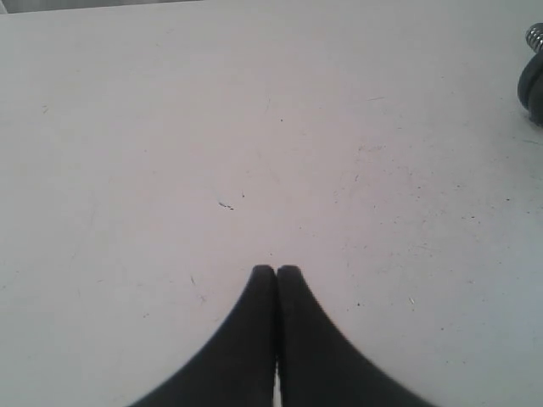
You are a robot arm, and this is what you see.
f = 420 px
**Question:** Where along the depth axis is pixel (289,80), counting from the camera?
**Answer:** That's 47.4 cm.

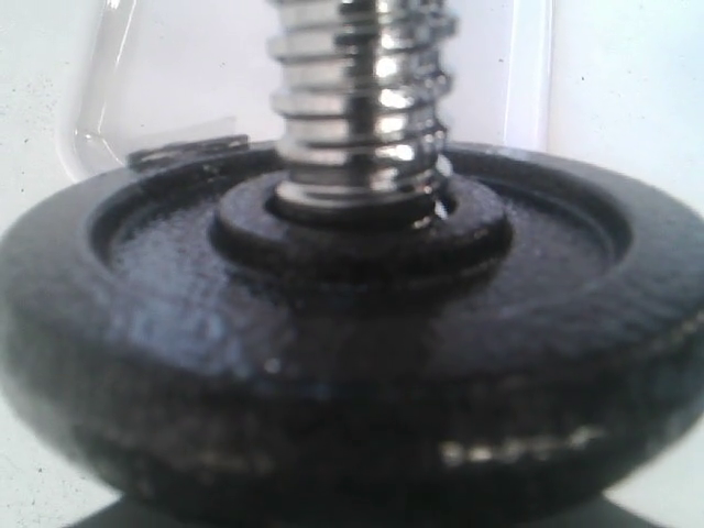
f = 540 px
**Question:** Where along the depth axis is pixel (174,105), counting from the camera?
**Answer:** That's 23.1 cm.

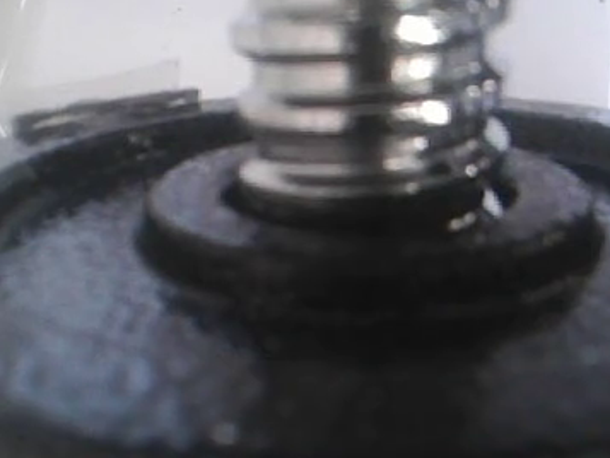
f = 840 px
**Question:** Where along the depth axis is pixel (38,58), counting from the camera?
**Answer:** That's 24.2 cm.

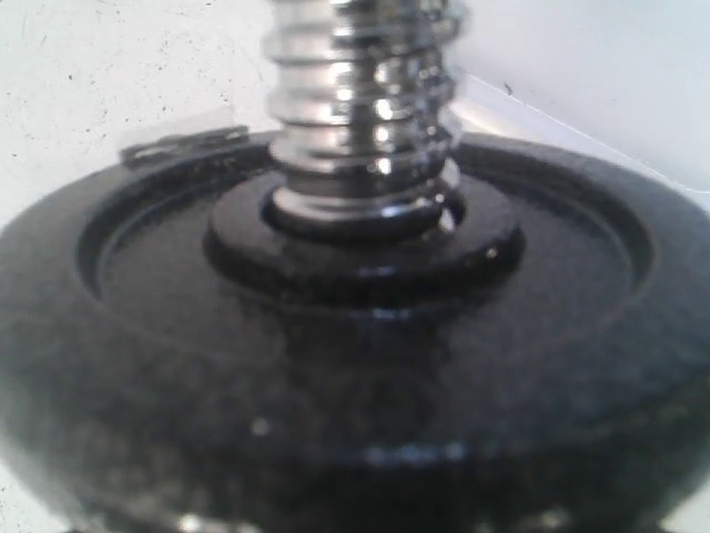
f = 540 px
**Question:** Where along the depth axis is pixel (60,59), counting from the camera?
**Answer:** That's 22.0 cm.

